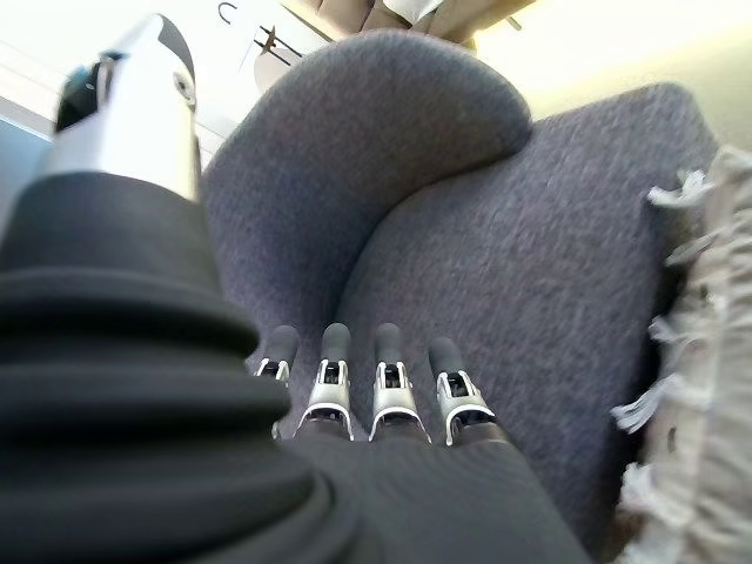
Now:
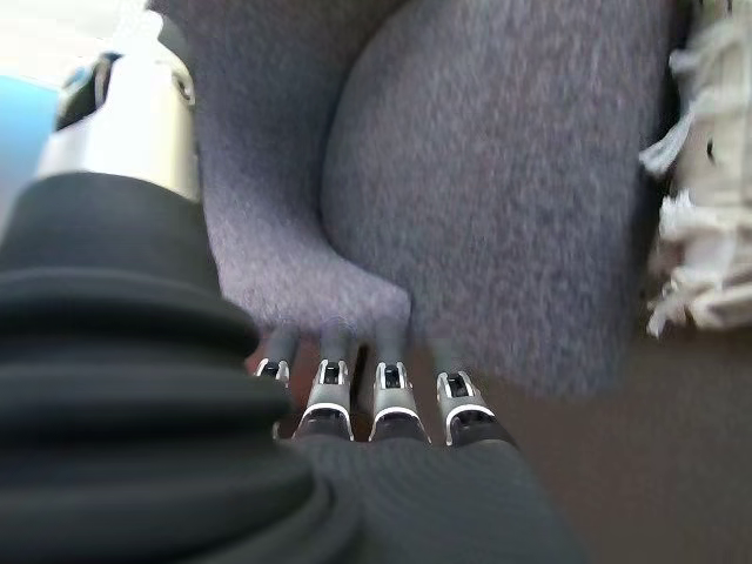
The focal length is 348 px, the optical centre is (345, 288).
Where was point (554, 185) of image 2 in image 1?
[529, 415]
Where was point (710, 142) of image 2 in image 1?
[673, 427]
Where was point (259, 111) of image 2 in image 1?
[299, 233]
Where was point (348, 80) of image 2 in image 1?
[382, 226]
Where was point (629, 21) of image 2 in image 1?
[615, 293]
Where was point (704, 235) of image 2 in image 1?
[655, 522]
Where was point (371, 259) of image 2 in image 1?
[364, 402]
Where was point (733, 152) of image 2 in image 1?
[691, 448]
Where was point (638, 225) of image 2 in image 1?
[604, 478]
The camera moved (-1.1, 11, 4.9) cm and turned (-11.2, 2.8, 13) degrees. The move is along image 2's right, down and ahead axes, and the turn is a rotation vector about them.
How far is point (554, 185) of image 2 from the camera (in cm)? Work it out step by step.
In image 1: (529, 415)
Lens distortion: small
With the camera's turn undone = (529, 415) rotated by (11.2, -2.8, -13) degrees = (516, 301)
Disparity in y = 301 - 185 = 116 px
Pixels from centre = 301 - 288 = 13 px
Depth = (focal length * move down - pixels from centre * move ahead) / disparity = (348 * 11 - 13 * 4.9) / 116 = (3828 - 63.7) / 116 = 3764.3 / 116 = 32.5 cm
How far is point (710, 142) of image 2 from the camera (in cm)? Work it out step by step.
In image 1: (673, 427)
Lens distortion: too large to triangulate
Depth by eye: about 26.6 cm
